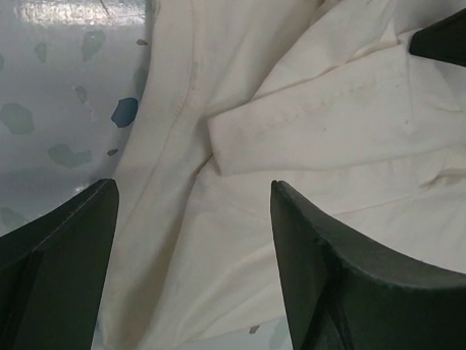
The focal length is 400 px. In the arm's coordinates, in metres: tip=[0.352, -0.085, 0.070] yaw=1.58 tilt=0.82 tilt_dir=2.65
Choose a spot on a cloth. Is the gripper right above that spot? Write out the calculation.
Cloth: at (286, 78)
Spot straight below the gripper: (141, 154)
Error right in the picture ~ 0.079 m
Error up in the picture ~ 0.037 m
Picture right, in the arm's axes = (cos(yaw), sin(yaw)) = (cos(1.58), sin(1.58)) = (-0.009, 1.000)
Picture up, in the arm's axes = (-sin(yaw), cos(yaw)) = (-1.000, -0.009)
Move = error right * picture right + error up * picture up = 0.079 * (-0.009, 1.000) + 0.037 * (-1.000, -0.009) = (-0.038, 0.079) m
Goal = tip + move = (0.352, -0.085) + (-0.038, 0.079) = (0.314, -0.006) m
Distance to move = sqrt((-0.038)**2 + 0.079**2) = 0.088 m
Lined up (within 0.02 m)? 0.088 >= 0.02, so no
